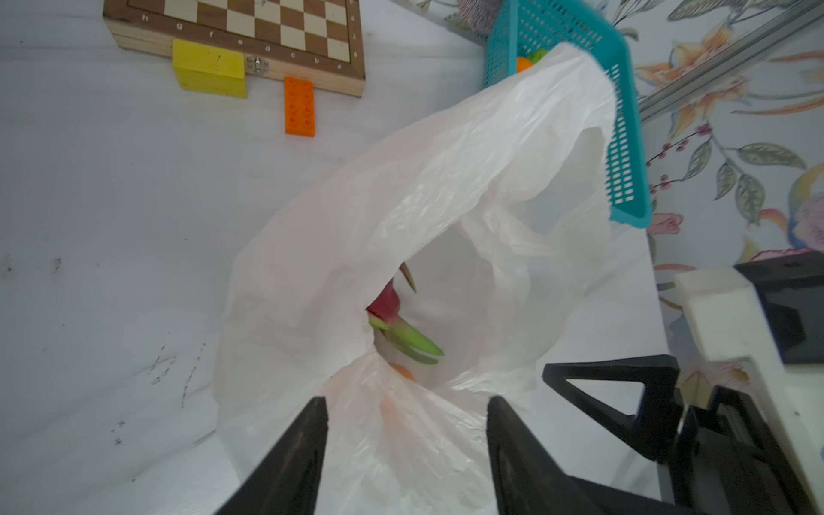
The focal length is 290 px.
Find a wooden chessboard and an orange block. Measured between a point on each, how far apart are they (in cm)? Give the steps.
Wooden chessboard: pixel (298, 38), depth ≈ 33.0 cm
Orange block: pixel (298, 92), depth ≈ 33.6 cm
Offset in the image plane ≈ 5.4 cm
Depth offset = 33.6 - 33.0 = 0.6 cm
Total distance = sqrt(offset in the image plane^2 + depth offset^2) = sqrt(5.4^2 + 0.6^2) = 5.4 cm
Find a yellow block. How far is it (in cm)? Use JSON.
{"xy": [210, 68], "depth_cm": 28.3}
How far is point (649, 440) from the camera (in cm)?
19.2
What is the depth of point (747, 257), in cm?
50.5
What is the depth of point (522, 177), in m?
0.215
